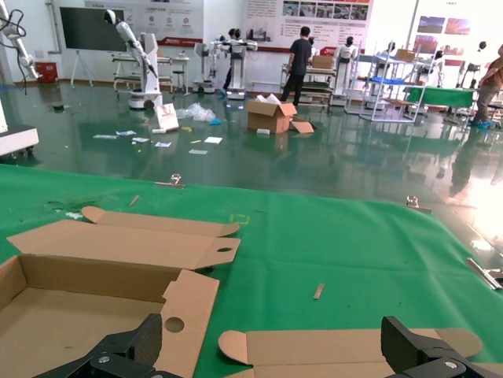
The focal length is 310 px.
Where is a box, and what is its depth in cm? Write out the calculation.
Position in the image: (268, 116)
Edges: (248, 115), (289, 118)
Size in pixels = sqrt((289 - 248)**2 + (118 - 115)**2) = 41 px
Real size ~ 55.5 cm
Distance from the camera = focal length * real size / size in pixels = 310 * 55.5 / 41 = 419.6 cm
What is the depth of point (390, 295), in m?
0.452
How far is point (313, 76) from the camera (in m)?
5.357
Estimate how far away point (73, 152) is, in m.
3.026
